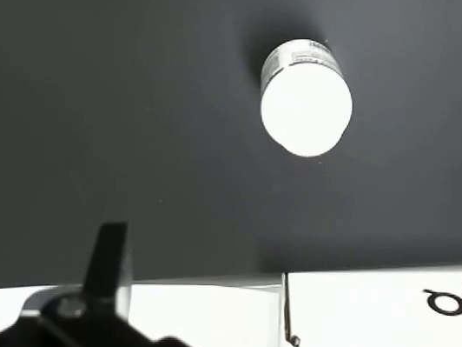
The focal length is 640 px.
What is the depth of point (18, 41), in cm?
47.5
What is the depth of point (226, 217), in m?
0.525
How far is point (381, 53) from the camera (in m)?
0.454
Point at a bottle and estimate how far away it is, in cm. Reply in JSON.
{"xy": [306, 106], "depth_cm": 38.1}
